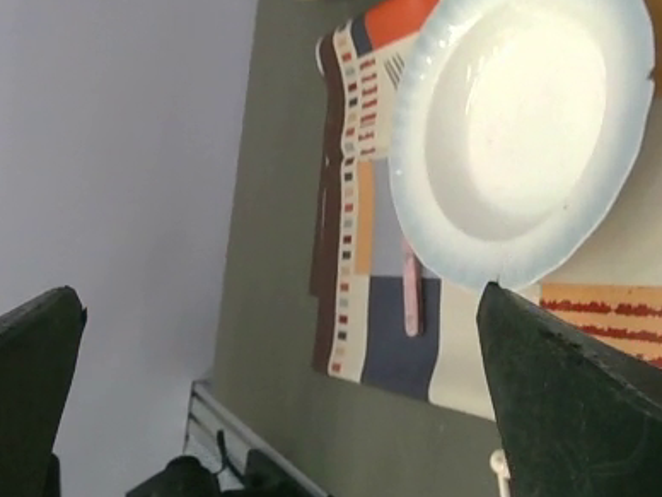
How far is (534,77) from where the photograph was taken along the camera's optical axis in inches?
15.93

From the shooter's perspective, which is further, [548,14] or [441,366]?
[441,366]

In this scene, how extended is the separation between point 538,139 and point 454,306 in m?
0.131

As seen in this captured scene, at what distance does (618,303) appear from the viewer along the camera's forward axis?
0.357 metres

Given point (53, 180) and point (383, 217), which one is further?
point (53, 180)

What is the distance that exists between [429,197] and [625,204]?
12.9 centimetres

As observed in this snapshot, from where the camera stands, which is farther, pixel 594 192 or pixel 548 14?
pixel 548 14

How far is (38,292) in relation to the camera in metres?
0.782

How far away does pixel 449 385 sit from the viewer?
0.466m

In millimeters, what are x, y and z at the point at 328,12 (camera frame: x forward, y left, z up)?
(666, 3, 239)

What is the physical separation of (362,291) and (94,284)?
1.312ft

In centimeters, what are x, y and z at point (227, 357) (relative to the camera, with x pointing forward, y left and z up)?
(81.5, 12.6, -13.2)

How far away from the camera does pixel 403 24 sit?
1.750ft

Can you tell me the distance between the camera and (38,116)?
29.94 inches

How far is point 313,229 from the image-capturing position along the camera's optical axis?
65.7cm

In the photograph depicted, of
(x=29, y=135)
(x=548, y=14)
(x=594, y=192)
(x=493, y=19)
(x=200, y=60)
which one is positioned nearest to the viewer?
(x=594, y=192)

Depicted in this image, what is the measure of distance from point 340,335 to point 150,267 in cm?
35.0

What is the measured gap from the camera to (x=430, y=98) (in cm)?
46.2

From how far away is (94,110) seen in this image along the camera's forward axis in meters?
0.791

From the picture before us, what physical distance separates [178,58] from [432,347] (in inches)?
21.18

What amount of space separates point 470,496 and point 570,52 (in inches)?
11.15

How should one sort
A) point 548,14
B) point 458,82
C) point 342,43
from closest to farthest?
point 548,14, point 458,82, point 342,43

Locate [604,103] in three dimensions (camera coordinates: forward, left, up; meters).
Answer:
(0.359, -0.146, 0.078)
